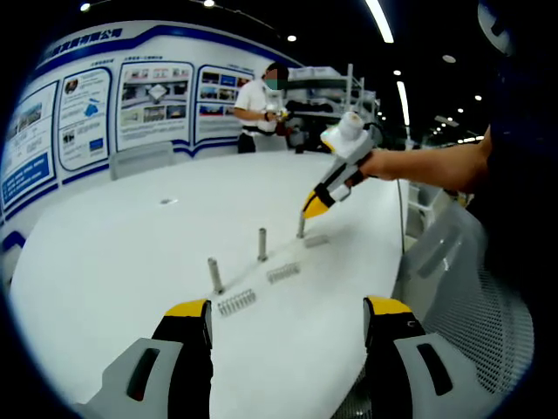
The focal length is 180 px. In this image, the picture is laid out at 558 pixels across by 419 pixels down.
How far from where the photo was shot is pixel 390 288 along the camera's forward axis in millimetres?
253

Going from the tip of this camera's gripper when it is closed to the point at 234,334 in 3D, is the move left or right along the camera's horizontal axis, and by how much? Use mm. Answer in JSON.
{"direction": "left", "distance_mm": 61}

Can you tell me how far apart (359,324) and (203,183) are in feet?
2.192

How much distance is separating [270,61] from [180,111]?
6.025 ft

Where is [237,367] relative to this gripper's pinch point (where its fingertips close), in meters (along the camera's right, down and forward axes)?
(-0.052, 0.102, 0.025)

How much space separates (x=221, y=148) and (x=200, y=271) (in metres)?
2.557

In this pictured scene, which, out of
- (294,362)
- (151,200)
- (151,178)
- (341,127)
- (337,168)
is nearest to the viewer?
(294,362)

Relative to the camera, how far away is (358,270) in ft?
0.975

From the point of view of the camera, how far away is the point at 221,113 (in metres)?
2.211

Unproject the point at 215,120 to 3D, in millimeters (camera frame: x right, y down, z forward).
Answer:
(-937, -1298, 2188)

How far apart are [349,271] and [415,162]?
0.733 ft

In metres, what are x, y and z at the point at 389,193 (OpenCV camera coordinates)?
(0.491, -0.098, 0.758)

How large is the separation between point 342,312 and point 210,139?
8.480 ft

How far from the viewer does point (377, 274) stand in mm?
286

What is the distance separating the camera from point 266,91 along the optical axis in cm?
138.9

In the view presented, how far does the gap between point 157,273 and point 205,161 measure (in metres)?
0.951

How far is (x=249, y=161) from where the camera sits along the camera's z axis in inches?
42.79

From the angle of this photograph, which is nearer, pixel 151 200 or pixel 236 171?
pixel 151 200

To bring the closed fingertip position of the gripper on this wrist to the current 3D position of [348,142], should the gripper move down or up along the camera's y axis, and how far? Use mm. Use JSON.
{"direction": "up", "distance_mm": 173}

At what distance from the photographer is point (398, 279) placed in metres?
0.314

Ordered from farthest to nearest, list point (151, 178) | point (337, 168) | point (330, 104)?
point (330, 104) → point (151, 178) → point (337, 168)

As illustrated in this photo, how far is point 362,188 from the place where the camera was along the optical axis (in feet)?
2.492

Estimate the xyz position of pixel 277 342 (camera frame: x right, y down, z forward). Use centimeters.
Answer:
(-0.7, 14.7, 17.5)

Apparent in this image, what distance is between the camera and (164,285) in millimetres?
224

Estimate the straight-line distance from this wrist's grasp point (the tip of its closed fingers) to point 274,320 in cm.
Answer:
11.5

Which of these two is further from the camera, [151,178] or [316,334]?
[151,178]

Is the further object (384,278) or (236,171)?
(236,171)
